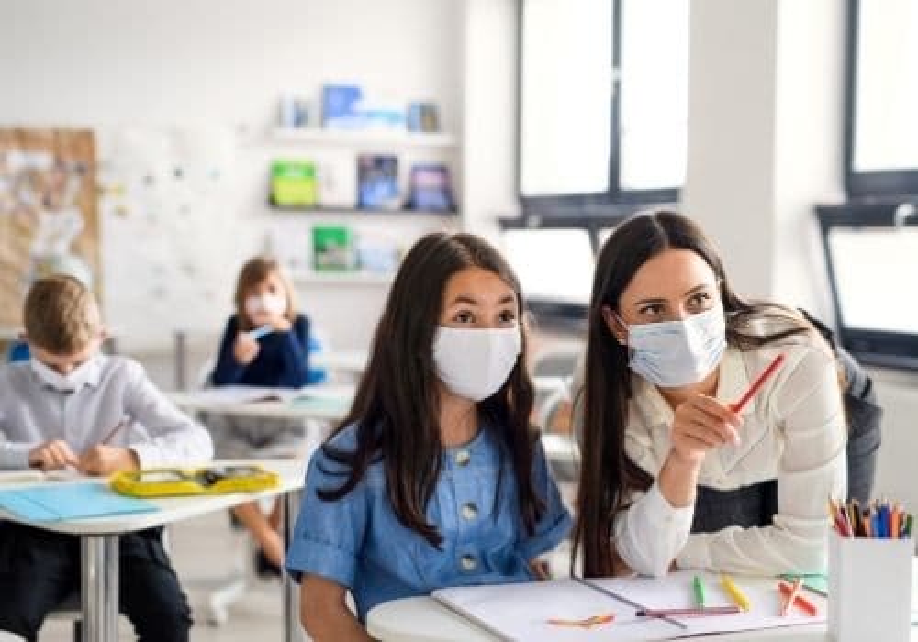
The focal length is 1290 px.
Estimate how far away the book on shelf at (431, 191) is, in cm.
688.7
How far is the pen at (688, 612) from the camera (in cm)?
165.3
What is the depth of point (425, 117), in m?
6.869
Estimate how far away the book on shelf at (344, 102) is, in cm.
669.1
